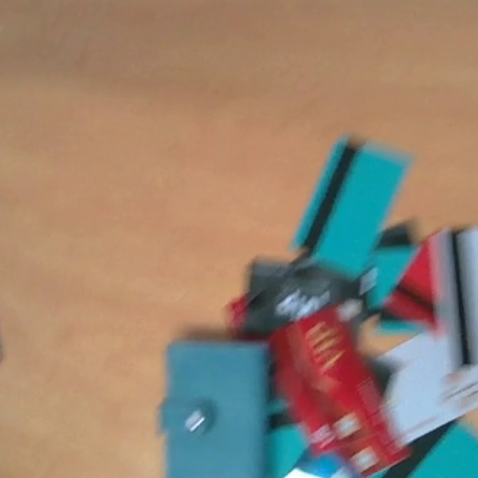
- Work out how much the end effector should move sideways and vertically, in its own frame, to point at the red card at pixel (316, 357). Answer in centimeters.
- The sideways and vertical offset from the gripper's axis to the red card at pixel (316, 357) is 4.4 cm right and 17.0 cm down.
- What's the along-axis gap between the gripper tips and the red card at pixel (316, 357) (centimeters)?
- Roughly 23.5 cm ahead of the tips.
